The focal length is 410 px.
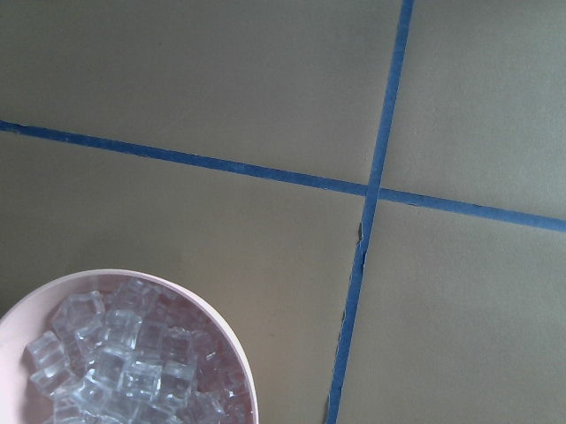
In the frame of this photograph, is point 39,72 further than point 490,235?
Yes

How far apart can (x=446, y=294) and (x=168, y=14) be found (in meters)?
0.363

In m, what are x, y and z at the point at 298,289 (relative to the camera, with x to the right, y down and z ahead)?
(0.013, 0.070, 0.361)

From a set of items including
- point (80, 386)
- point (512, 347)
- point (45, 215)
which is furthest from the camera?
point (45, 215)

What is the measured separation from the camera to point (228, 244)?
0.370 metres

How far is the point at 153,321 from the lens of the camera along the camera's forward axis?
31.5 cm

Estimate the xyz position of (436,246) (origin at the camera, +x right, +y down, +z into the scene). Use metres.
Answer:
(0.132, 0.031, 0.355)

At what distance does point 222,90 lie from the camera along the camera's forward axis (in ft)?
1.250

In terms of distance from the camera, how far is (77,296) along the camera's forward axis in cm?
30.9

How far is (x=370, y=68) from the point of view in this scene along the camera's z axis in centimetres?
37.1

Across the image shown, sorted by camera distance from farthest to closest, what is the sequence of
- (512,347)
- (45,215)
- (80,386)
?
1. (45,215)
2. (512,347)
3. (80,386)

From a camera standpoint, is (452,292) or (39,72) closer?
(452,292)

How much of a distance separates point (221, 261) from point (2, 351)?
0.174m

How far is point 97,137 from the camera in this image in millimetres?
387

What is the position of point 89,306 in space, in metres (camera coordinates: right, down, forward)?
(-0.148, 0.074, 0.311)

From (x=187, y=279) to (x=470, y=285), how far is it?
0.814ft

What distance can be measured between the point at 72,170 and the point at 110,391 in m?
0.206

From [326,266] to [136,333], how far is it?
6.46 inches

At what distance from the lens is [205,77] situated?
383 millimetres

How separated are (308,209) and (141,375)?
188 millimetres

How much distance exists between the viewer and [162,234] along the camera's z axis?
1.232 ft

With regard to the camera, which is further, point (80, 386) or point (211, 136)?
point (211, 136)

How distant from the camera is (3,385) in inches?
11.90
